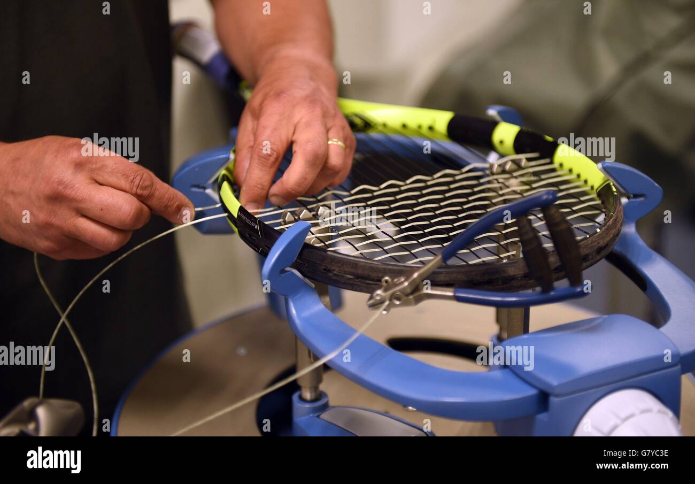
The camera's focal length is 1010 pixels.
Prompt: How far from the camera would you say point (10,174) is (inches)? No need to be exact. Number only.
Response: 28

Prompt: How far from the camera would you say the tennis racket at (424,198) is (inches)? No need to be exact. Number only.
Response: 30

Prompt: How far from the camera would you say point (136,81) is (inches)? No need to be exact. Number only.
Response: 37

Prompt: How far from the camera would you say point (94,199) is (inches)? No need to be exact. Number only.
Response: 27

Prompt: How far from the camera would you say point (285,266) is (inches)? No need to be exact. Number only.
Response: 26

